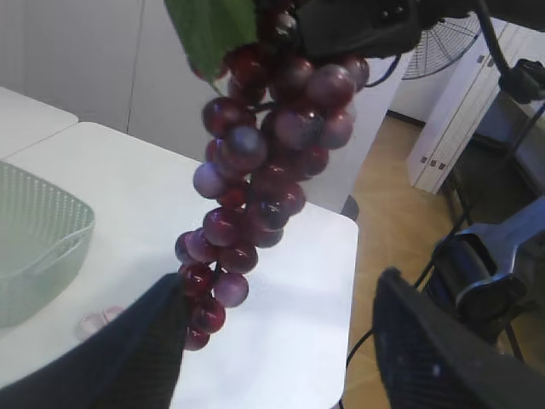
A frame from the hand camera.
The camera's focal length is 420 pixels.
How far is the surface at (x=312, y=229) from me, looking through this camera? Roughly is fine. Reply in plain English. The camera sees the surface at (x=312, y=229) at a depth of 75 centimetres.
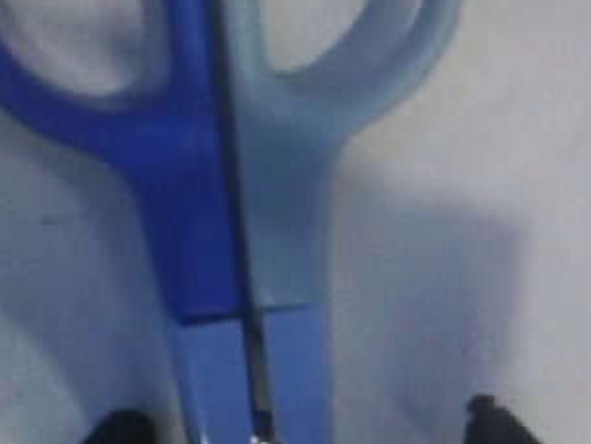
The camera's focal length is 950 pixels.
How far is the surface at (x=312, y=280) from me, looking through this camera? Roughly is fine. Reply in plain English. The camera sees the surface at (x=312, y=280) at a depth of 11 centimetres.
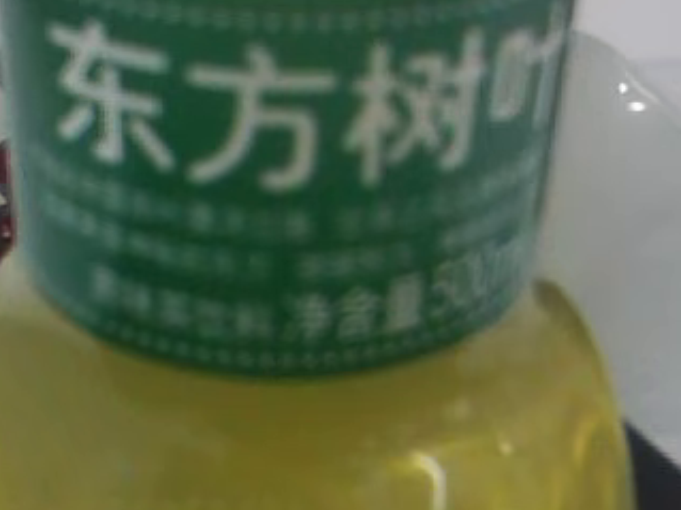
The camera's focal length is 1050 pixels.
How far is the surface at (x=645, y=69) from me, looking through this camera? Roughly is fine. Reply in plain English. The camera sees the surface at (x=645, y=69) at a depth of 39 centimetres.
